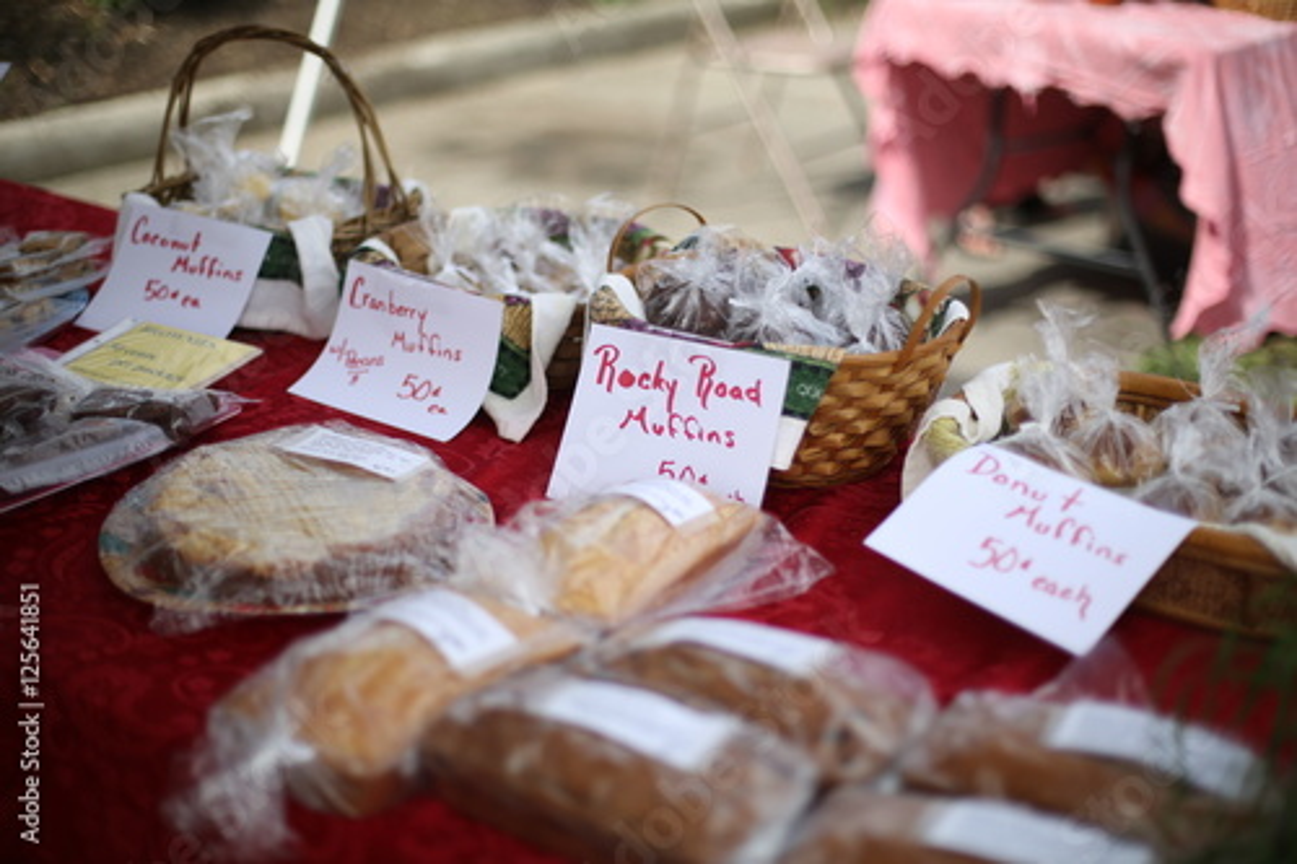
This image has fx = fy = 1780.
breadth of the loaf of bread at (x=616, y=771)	8.4 cm
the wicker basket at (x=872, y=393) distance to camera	112.9 cm
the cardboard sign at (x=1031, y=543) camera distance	103.6 cm
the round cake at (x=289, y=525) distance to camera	107.1 cm
